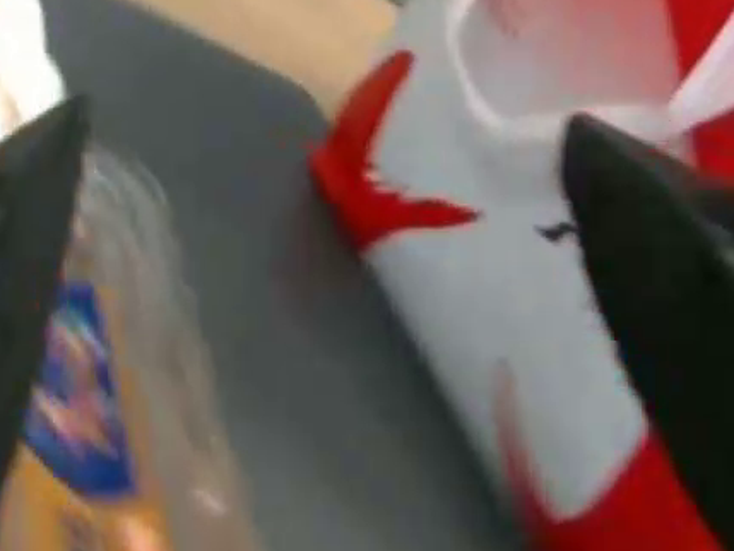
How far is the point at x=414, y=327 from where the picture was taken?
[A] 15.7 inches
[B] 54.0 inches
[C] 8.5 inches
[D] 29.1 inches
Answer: A
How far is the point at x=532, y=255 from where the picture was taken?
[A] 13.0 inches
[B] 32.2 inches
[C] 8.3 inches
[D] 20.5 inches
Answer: A
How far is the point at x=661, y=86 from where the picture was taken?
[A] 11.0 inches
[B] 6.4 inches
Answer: A
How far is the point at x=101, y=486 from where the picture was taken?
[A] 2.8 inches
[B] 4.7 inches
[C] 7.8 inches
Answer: C
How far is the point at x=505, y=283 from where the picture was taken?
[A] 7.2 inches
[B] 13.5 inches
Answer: B
